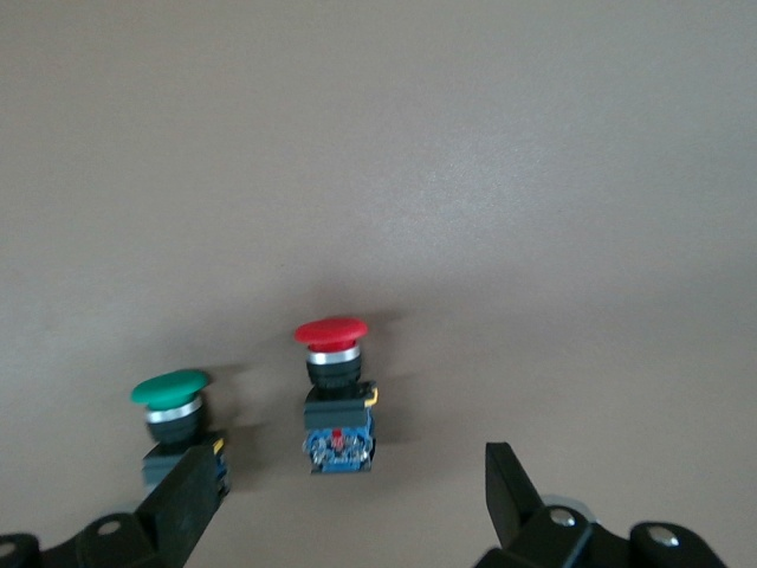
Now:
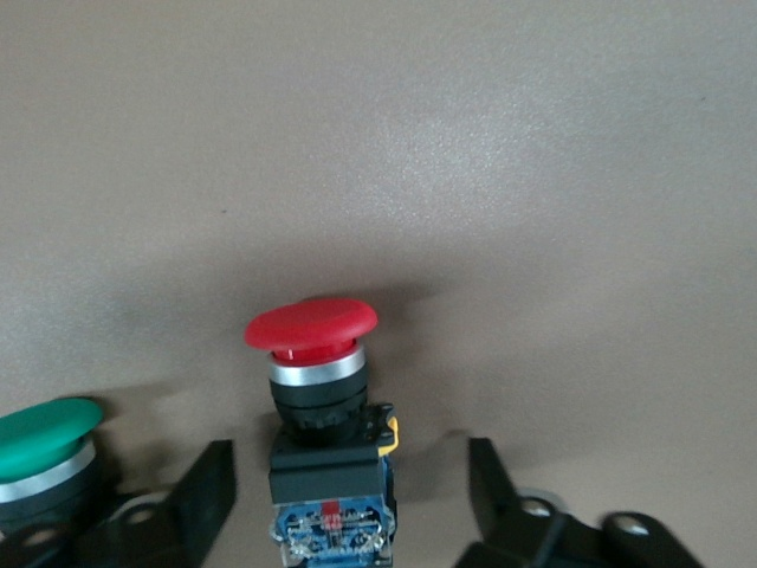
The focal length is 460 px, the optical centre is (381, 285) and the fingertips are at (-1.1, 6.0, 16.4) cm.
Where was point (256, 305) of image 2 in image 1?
[298, 320]
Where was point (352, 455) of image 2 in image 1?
[350, 404]
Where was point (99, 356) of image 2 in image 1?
[204, 347]
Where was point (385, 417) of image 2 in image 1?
[370, 387]
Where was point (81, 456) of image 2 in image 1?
[195, 403]
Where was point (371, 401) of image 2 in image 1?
[363, 380]
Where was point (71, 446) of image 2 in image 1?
[190, 396]
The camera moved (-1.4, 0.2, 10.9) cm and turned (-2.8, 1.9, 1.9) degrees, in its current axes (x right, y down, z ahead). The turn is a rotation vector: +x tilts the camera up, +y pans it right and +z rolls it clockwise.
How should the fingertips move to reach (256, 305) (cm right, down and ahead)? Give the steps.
Match in image 1: (298, 320)
Lens distortion: small
Without the rotation = (298, 320) rotated by (2.8, -1.9, -1.9) degrees = (283, 301)
Parallax in x = 283 - 256 = 27 px
Pixels from centre = 283 - 381 = -98 px
Depth = (focal length * move right - pixels from centre * move ahead) / parallax = (460 * (-1.4) - (-98) * 10.9) / 27 = (-644 - (-1068.2)) / 27 = 424.2 / 27 = 15.7 cm
Right of the camera = (x - centre x) * depth / focal length = (256 - 381) * 15.7 / 460 = -4.3 cm
Down from the camera = (y - centre y) * depth / focal length = (305 - 285) * 15.7 / 460 = 0.7 cm
From the fingertips = (right, down, depth) - fingertips = (-4.3, 0.7, 15.7) - (-1.1, 6.0, 16.4) = (-3.2, -5.3, -0.7) cm
If I closed now, would that point be between the fingertips? no
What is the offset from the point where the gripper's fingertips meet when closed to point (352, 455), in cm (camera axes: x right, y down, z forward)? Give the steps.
Match in image 1: (350, 404)
Lens distortion: small
Without the rotation = (350, 404) rotated by (2.8, -1.9, -1.9) degrees = (339, 382)
Parallax in y = 382 - 455 = -73 px
Pixels from centre = 382 - 285 = 97 px
Depth = (focal length * move down - pixels from centre * move ahead) / parallax = (460 * 0.2 - 97 * 10.9) / (-73) = (92 - 1057.3) / (-73) = -965.3 / (-73) = 13.2 cm
Right of the camera = (x - centre x) * depth / focal length = (352 - 381) * 13.2 / 460 = -0.8 cm
Down from the camera = (y - centre y) * depth / focal length = (455 - 285) * 13.2 / 460 = 4.9 cm
From the fingertips = (right, down, depth) - fingertips = (-0.8, 4.9, 13.2) - (-1.1, 6.0, 16.4) = (0.3, -1.1, -3.2) cm
If I closed now, would that point be between the fingertips? maybe
